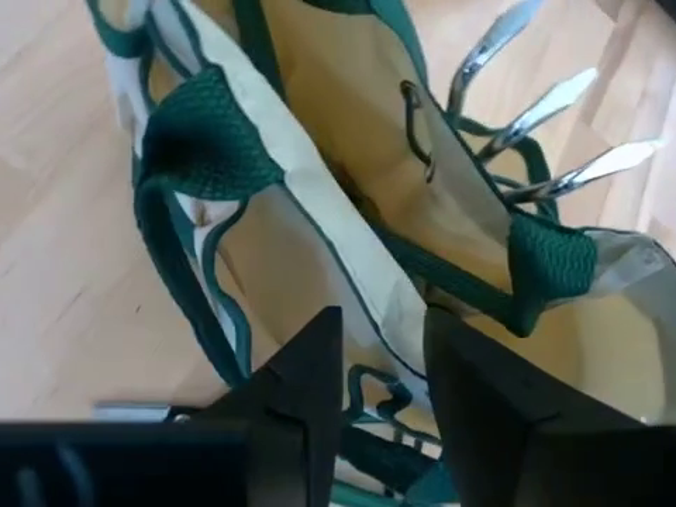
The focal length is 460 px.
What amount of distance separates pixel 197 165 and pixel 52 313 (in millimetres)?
123

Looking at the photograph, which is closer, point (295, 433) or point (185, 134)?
point (295, 433)

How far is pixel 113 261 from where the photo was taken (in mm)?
206

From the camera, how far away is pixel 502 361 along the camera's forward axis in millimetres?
76

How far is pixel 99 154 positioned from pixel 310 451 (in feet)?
0.635

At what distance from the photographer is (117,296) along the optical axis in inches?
8.04

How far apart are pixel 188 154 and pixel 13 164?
12.8 cm

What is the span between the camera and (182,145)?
4.68 inches

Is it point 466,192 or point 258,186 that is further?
point 466,192

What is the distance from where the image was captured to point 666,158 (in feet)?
1.183

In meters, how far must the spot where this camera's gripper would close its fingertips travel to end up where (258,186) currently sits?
0.048

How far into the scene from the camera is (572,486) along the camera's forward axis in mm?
51

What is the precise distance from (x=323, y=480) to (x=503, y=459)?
32 mm

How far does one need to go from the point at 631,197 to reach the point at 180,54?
0.341 metres

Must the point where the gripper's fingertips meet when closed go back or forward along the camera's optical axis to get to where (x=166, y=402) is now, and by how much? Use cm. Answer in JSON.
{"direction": "forward", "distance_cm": 9.6}

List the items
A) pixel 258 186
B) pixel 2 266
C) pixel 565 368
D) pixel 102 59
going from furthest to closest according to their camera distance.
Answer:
pixel 102 59
pixel 2 266
pixel 565 368
pixel 258 186

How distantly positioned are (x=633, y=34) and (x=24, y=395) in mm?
479

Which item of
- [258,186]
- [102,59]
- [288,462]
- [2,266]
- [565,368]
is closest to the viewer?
[288,462]

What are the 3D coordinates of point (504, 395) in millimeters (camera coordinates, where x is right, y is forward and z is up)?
(25, 67, -21)

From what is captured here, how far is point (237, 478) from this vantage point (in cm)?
3.5

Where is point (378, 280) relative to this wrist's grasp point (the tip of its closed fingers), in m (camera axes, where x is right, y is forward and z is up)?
(-0.002, 0.008, 0.011)

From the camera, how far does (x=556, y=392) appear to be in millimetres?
66

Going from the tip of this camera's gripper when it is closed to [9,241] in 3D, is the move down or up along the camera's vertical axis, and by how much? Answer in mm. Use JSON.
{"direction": "up", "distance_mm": 23}

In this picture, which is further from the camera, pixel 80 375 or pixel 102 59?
pixel 102 59

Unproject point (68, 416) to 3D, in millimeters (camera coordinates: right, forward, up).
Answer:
(-112, 191, -68)

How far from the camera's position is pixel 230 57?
0.115m

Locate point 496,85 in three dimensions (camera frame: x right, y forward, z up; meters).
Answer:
(0.108, 0.307, 0.114)
